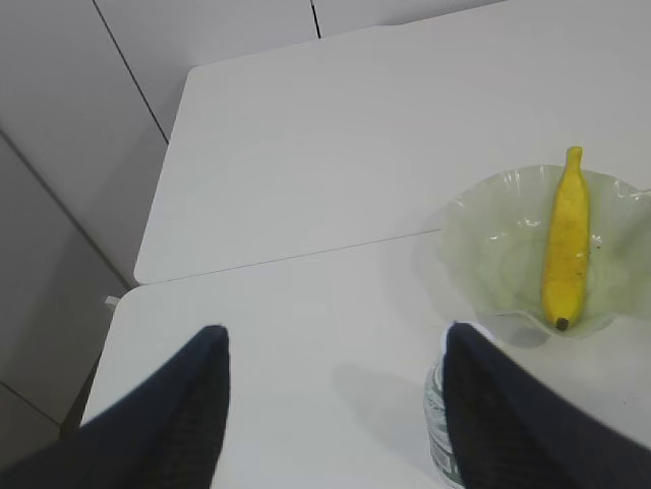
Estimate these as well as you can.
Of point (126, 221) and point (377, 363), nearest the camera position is point (377, 363).
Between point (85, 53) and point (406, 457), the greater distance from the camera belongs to point (85, 53).
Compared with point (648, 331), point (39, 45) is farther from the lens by 55.3 centimetres.
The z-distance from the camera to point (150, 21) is 99.6 centimetres.
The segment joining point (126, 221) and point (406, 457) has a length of 113.7 centimetres.
